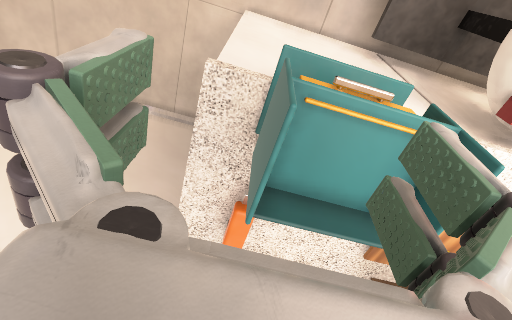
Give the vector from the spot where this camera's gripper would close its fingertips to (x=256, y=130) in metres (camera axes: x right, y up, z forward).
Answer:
(-0.008, 0.050, 0.481)

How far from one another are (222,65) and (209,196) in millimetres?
336

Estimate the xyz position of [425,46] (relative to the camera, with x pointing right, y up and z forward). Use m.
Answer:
(0.644, 0.431, 1.094)

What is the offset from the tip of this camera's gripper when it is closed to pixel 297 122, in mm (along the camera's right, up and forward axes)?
(49, 40, 274)

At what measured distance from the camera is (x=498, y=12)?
1.018 m

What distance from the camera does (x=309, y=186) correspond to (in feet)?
1.530

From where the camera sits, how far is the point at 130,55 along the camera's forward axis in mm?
94

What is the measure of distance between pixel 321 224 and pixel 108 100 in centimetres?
39.4

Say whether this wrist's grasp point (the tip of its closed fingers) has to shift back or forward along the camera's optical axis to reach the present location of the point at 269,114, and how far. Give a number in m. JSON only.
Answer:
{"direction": "forward", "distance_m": 0.320}

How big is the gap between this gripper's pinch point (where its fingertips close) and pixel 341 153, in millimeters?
322

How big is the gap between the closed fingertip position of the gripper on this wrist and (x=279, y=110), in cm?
23.8

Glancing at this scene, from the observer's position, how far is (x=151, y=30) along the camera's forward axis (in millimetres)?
1349

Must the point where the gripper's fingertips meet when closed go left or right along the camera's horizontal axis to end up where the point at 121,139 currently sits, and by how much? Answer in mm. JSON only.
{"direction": "left", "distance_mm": 58}

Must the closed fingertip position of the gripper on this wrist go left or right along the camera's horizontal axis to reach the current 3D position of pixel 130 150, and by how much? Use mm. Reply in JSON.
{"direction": "left", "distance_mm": 60}

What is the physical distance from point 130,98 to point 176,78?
1.472 metres

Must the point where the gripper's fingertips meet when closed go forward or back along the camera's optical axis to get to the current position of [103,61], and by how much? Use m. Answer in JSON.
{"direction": "back", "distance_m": 0.049}

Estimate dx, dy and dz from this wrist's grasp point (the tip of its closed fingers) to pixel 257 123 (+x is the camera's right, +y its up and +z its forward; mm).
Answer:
(-6, 66, 484)

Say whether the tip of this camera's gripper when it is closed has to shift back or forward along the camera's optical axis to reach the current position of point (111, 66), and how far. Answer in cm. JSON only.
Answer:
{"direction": "back", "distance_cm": 4.4}

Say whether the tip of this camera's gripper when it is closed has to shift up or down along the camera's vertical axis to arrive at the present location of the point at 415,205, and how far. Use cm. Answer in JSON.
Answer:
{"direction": "down", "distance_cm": 3.1}

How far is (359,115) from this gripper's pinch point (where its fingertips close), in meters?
0.292
